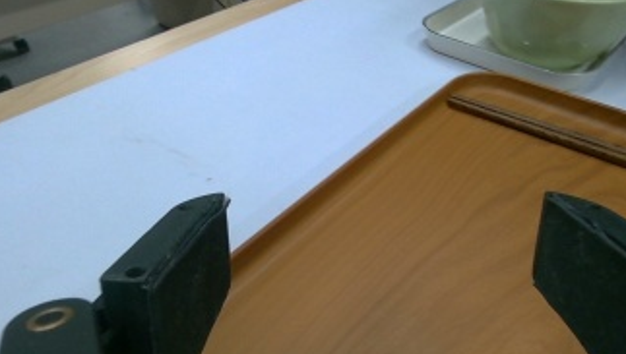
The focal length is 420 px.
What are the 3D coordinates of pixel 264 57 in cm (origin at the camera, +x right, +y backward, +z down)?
(-4.2, -37.5, -10.5)

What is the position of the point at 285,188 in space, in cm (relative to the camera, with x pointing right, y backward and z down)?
(-1.5, -24.8, 0.7)

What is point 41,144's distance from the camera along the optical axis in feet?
0.970

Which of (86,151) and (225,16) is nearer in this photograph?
(86,151)

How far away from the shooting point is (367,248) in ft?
0.679

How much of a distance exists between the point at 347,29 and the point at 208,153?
0.692ft

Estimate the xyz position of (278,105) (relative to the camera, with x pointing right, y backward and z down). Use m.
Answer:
(-0.025, -0.316, -0.053)

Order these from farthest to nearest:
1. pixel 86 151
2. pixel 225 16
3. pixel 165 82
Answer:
1. pixel 225 16
2. pixel 165 82
3. pixel 86 151

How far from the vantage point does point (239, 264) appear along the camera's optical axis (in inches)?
7.78

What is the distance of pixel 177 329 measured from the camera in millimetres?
73

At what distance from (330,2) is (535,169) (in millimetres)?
310

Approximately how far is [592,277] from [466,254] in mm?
127

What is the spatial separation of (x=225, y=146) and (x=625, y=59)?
333 millimetres

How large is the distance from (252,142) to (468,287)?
6.47 inches

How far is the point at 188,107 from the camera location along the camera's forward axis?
32.0cm

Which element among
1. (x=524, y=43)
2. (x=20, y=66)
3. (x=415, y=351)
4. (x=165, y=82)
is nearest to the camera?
(x=415, y=351)

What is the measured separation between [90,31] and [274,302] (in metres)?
2.118

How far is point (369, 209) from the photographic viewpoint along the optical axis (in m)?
0.227

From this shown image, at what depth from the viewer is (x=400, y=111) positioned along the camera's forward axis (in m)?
0.302

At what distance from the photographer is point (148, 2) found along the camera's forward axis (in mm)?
2166

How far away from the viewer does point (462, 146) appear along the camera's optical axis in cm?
26.3

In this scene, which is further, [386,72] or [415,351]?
[386,72]

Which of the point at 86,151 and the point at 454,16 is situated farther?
the point at 454,16
